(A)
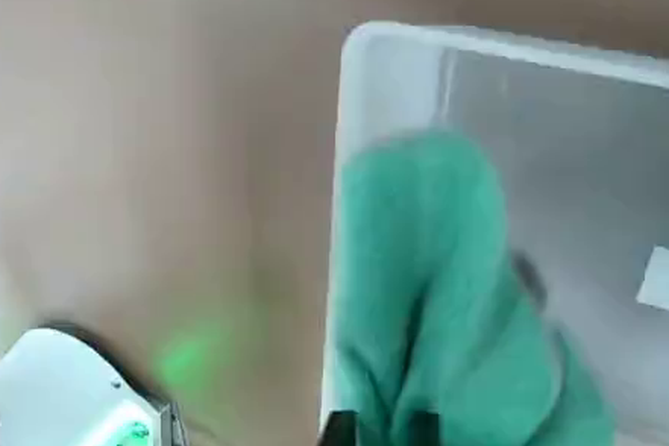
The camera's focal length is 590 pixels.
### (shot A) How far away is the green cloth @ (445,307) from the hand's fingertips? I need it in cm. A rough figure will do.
It measures 4 cm.

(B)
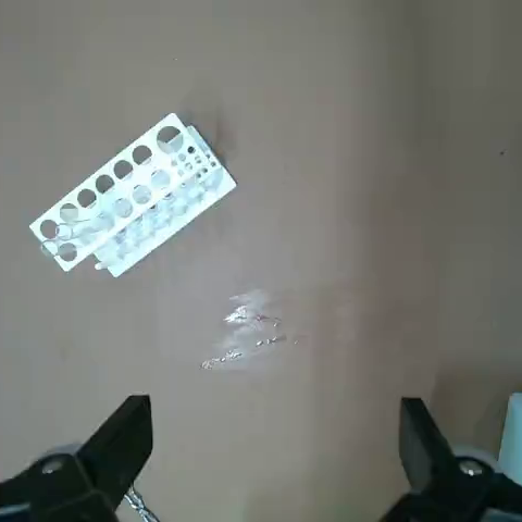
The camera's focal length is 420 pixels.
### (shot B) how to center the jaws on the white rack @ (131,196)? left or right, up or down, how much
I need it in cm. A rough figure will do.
Just 19 cm left and 9 cm up.

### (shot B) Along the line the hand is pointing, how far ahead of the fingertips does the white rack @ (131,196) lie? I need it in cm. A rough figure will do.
Estimated 34 cm.

